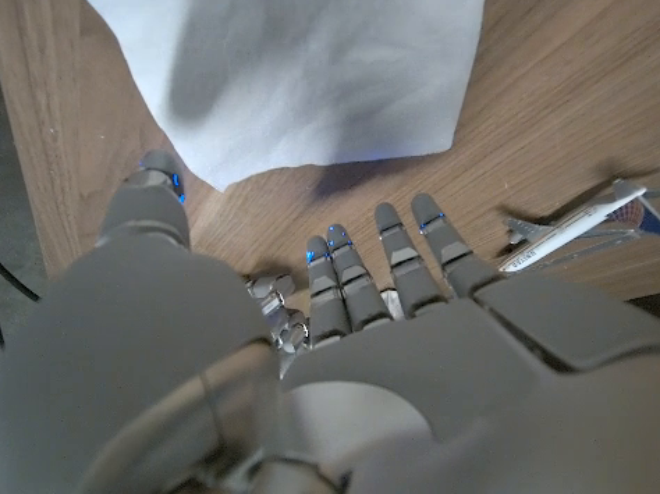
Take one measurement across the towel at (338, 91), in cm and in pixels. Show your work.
Real span: about 15.4 cm
Opposite edges: (139, 91), (465, 91)
Span in pixels = 465 - 139 = 326 px
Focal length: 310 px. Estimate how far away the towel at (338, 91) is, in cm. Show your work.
Depth = focal length * real span / span in pixels = 310 * 15.4 / 326 = 14.6 cm
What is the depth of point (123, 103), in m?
0.16
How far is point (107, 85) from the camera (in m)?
0.15
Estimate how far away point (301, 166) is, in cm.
20.3
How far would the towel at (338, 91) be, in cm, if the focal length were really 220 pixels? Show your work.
Depth = focal length * real span / span in pixels = 220 * 15.4 / 326 = 10.4 cm
